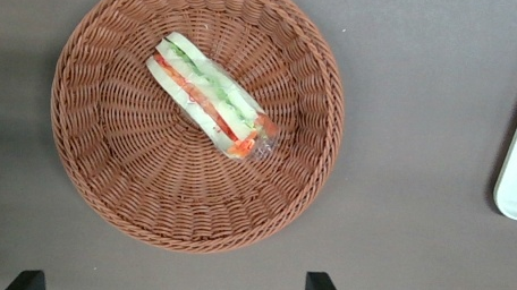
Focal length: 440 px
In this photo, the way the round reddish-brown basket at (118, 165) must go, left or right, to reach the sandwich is right.
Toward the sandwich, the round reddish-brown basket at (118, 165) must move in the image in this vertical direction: up.
